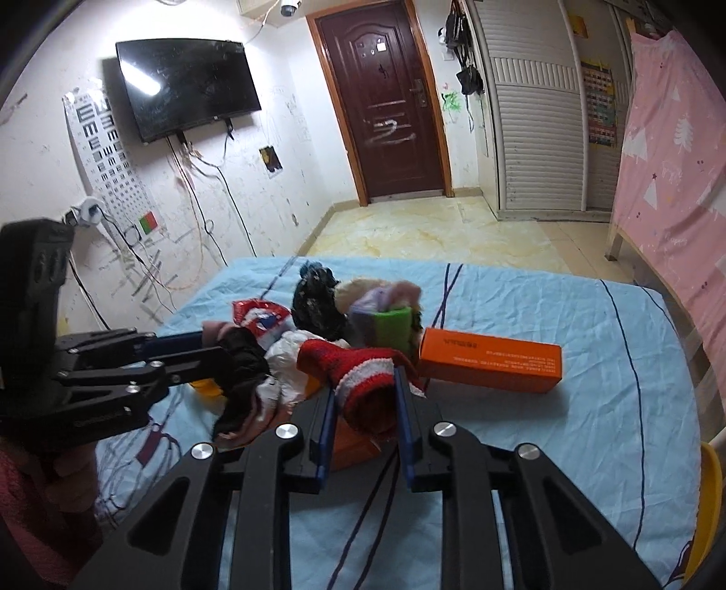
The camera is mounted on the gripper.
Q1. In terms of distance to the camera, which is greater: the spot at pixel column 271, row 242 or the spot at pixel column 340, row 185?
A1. The spot at pixel column 340, row 185

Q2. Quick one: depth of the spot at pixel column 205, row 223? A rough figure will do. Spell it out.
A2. One hundred ten centimetres

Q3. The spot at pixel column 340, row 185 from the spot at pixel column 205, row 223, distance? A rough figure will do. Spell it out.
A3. One hundred sixty-nine centimetres

